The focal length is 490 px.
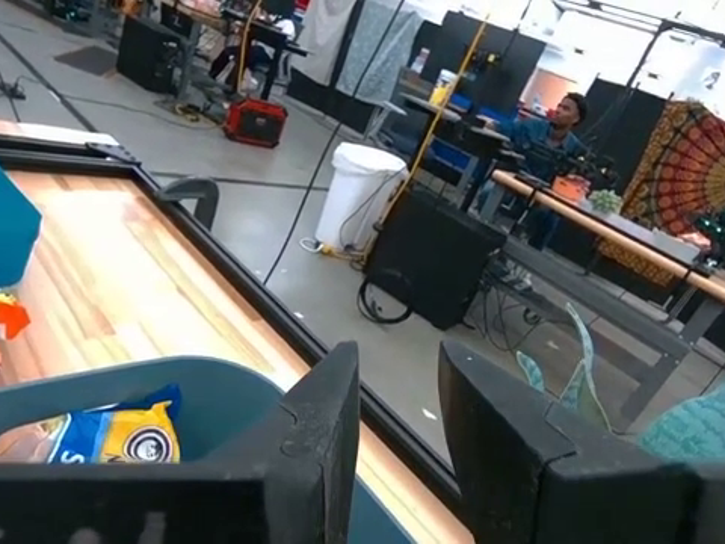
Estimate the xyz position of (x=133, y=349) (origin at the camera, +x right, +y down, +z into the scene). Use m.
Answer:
(-0.201, 0.068, 0.424)

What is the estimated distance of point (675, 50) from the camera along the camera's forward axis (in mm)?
3501

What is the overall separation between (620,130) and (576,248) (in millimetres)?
1515

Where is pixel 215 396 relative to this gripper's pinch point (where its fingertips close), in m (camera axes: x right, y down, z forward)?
(-0.091, 0.050, 0.160)

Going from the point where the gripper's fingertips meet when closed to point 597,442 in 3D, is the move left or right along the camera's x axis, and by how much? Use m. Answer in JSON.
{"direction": "right", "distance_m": 0.021}

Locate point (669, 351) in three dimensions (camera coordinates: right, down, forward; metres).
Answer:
(1.440, 0.372, 2.283)

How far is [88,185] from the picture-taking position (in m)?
0.663

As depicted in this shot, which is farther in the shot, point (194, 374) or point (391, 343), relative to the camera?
point (391, 343)

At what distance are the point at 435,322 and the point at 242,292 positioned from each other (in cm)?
205.4

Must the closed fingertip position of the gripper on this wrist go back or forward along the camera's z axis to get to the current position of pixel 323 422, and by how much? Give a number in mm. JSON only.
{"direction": "back", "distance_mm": 41}

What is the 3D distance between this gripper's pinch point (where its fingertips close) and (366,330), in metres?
2.166

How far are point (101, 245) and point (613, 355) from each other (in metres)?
2.673

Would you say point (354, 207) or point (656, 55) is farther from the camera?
point (656, 55)

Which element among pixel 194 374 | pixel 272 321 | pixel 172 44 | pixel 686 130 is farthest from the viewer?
pixel 172 44

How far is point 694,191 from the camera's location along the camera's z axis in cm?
327.7

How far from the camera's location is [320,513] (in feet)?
0.191

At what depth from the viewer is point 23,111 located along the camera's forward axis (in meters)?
3.031

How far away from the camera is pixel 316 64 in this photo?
5.281 meters

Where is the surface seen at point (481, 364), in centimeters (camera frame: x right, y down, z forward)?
(2.2, 1.7, 9.1)

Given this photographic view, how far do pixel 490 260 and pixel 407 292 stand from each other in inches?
17.78

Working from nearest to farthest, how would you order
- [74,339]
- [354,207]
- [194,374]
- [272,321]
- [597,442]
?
[597,442] < [194,374] < [74,339] < [272,321] < [354,207]

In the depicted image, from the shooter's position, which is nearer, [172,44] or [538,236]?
[538,236]

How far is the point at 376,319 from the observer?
2.352 metres

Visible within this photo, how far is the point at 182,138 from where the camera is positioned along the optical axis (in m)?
3.729

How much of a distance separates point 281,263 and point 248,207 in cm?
67.4

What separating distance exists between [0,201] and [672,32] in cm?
431.3

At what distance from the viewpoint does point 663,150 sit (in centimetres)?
331.5
